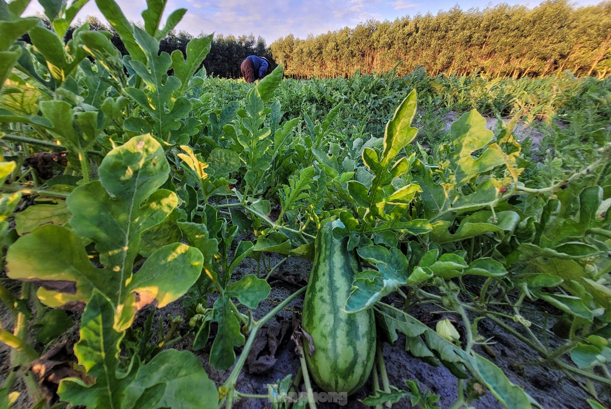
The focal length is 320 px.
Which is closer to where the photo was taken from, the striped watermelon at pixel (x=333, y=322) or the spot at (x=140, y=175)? spot at (x=140, y=175)
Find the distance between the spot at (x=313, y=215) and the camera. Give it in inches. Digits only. 27.7
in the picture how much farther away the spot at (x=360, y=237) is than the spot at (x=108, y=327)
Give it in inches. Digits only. 10.0
